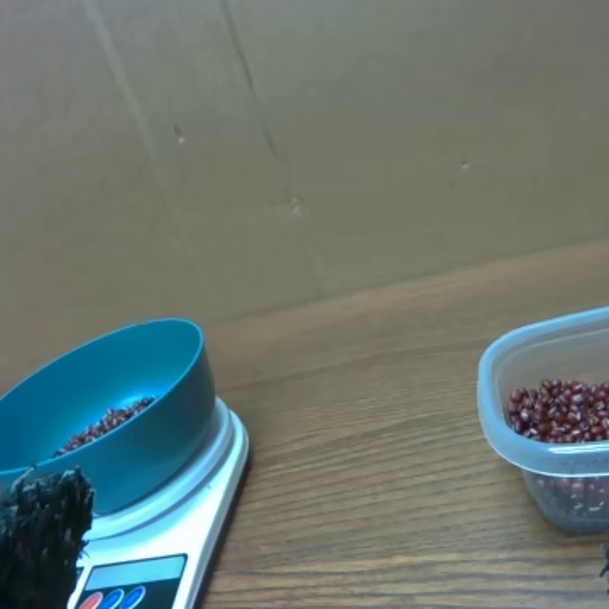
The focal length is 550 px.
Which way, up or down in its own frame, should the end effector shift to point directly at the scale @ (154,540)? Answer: down
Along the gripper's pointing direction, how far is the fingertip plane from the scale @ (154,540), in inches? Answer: roughly 6.9 inches
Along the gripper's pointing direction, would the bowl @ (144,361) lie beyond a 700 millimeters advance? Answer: no
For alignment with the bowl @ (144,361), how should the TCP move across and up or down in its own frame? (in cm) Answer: left by 18.1 centimeters, down by 16.3 centimeters
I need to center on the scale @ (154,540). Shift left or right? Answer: left
